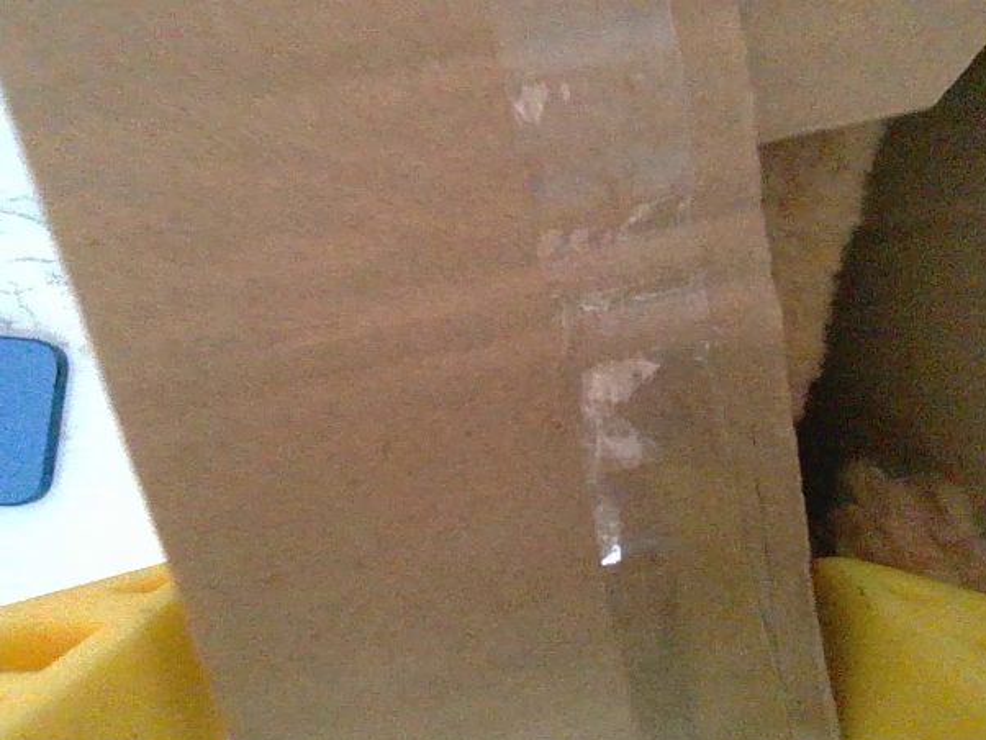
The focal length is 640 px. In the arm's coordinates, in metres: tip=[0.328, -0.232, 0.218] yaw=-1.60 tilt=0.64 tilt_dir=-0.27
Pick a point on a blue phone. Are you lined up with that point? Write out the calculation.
Blue phone: pixel (35, 367)
Where the gripper would land if lowered straight down: (528, 589)
Error right in the image ≈ -0.179 m
Error up in the image ≈ 0.055 m
Image right, in the arm's axes = (cos(yaw), sin(yaw)) = (cos(-1.60), sin(-1.60)) = (-0.029, -1.000)
Image up, in the arm's axes = (-sin(yaw), cos(yaw)) = (1.000, -0.029)
Move = error right × image right + error up × image up = -0.179 × (-0.029, -1.000) + 0.055 × (1.000, -0.029) = (0.060, 0.177) m
Target = tip + move = (0.328, -0.232) + (0.060, 0.177) = (0.388, -0.055) m
Length of the move = √(0.060² + 0.177²) = 0.187 m
Lined up (within 0.02 m)? 0.187 ≥ 0.02, so no
